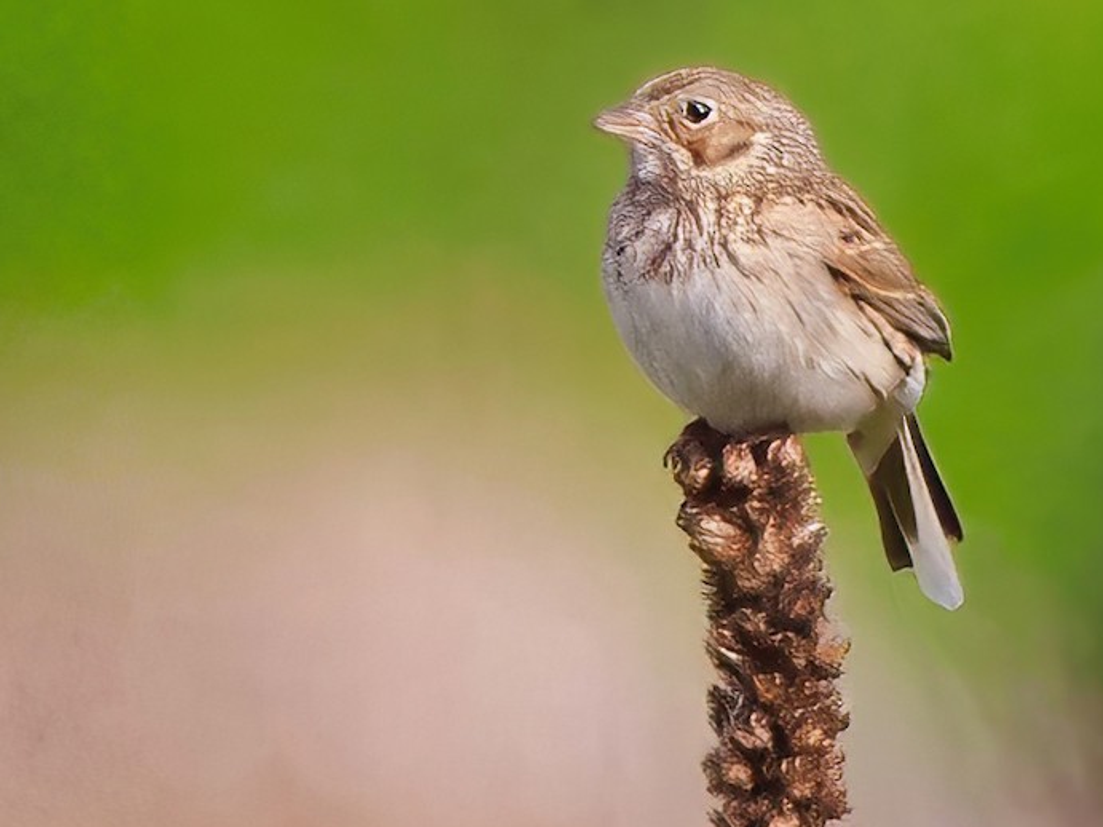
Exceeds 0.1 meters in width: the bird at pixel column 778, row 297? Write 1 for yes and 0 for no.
0
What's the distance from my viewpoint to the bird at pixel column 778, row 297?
54.8 centimeters.
